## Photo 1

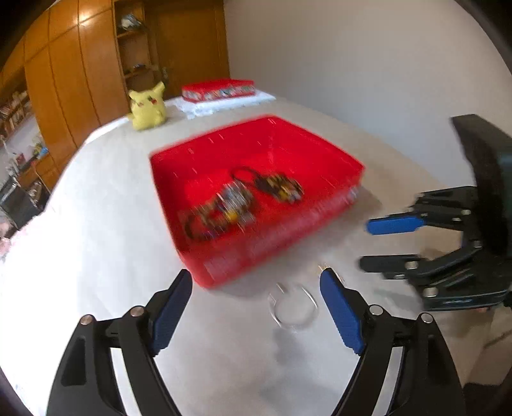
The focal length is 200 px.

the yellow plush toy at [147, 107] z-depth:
0.49 m.
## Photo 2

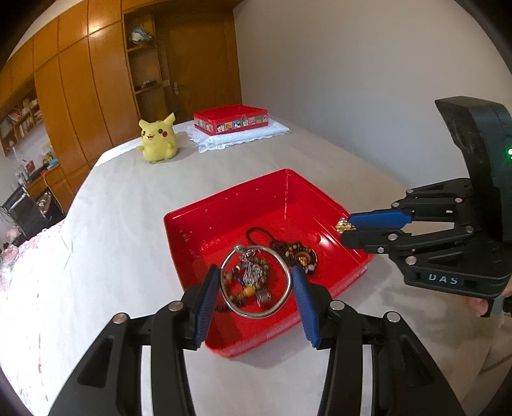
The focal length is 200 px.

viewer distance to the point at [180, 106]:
2.11 m.
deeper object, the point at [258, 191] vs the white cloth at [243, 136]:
The white cloth at [243, 136].
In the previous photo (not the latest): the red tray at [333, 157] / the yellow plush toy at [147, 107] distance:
0.58 m.
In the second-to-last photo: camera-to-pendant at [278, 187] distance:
0.28 m.
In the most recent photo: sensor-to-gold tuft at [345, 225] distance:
0.16 m.
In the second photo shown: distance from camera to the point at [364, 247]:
0.13 m.
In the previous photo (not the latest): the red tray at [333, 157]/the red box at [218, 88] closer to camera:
The red tray.
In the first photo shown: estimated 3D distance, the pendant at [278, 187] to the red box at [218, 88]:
0.57 m.
